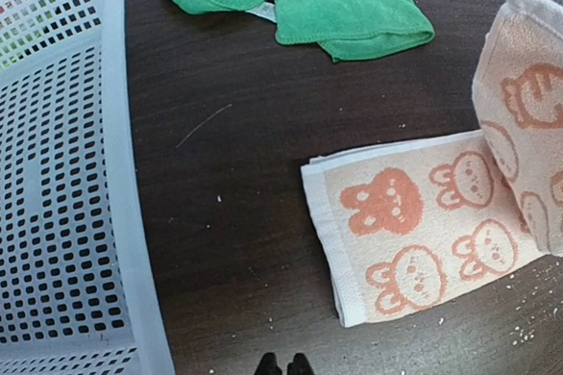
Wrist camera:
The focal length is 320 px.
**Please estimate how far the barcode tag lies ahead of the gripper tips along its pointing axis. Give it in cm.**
25.3 cm.

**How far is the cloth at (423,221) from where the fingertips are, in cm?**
17.8 cm.

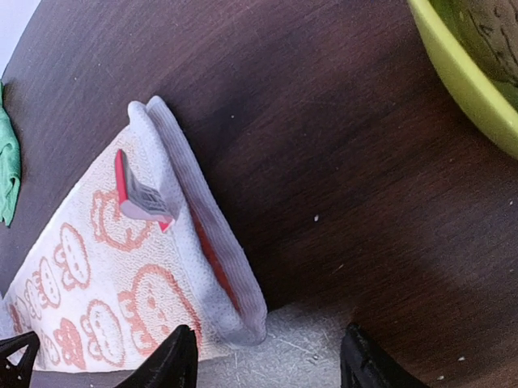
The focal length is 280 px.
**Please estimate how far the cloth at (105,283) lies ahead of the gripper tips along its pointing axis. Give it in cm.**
4.6 cm.

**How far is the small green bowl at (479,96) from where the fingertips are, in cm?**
9.9 cm.

